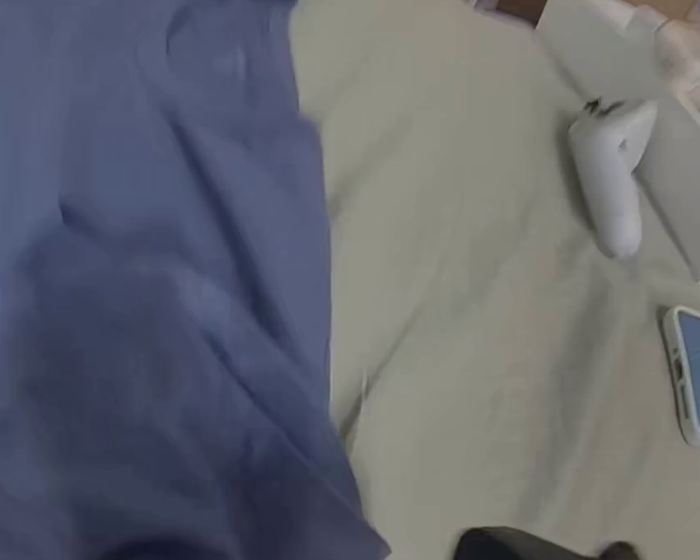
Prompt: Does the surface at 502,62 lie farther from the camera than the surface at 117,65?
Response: yes

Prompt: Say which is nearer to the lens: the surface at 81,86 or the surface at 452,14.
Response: the surface at 81,86

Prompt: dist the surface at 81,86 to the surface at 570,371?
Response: 28.1cm

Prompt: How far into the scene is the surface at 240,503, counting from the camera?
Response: 13.2cm

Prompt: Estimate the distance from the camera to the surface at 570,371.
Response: 19.9cm

